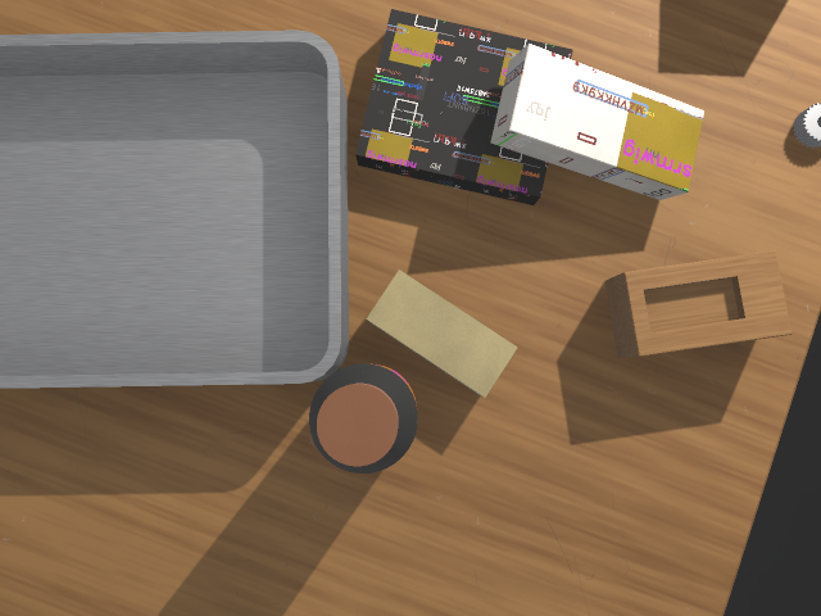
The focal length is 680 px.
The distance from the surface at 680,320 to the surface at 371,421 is 174 mm.
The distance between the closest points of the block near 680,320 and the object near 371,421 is 109 mm.
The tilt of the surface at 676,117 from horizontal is 16°.
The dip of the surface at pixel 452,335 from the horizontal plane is 0°.
